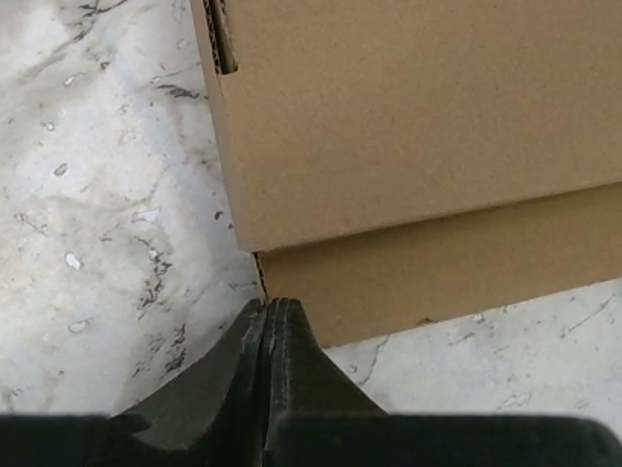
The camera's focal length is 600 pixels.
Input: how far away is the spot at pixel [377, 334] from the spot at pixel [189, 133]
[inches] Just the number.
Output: 2.9
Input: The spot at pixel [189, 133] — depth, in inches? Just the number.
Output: 6.3
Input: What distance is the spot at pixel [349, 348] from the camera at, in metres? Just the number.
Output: 0.170
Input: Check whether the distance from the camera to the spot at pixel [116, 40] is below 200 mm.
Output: yes
